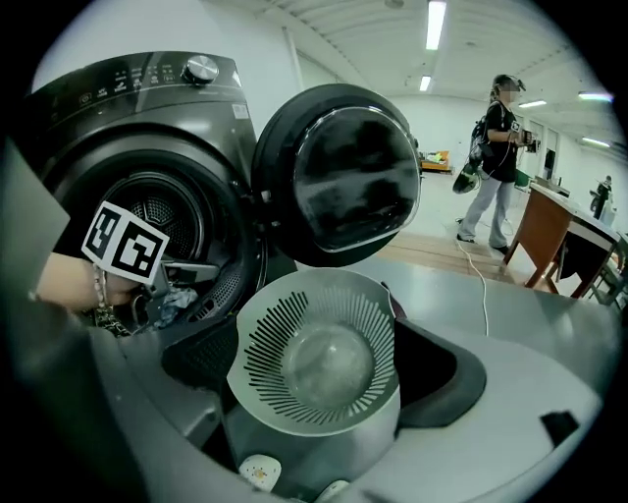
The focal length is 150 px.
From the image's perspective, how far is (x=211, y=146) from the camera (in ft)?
0.65

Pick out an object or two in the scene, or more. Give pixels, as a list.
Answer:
- wooden table (559,236)
- person (495,157)

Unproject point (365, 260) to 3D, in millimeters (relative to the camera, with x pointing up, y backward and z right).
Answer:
(-65, -779, 277)

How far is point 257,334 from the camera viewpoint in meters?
0.34

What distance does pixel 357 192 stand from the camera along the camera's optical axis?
0.30 metres

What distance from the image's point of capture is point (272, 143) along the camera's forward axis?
0.23m

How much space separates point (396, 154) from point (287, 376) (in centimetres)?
68.4

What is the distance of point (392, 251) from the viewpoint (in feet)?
3.13

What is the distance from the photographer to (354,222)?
0.33 m

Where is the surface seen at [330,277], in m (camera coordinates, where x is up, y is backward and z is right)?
(-0.074, -0.377, 0.040)

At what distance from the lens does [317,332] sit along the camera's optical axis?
19.41 inches

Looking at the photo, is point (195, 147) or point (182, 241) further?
point (182, 241)

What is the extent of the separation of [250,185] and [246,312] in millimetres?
288

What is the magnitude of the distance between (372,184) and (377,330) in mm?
365

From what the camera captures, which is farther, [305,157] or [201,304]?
[201,304]

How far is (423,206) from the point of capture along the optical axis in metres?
1.81

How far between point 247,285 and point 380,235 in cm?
35.5

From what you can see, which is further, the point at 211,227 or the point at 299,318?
the point at 211,227
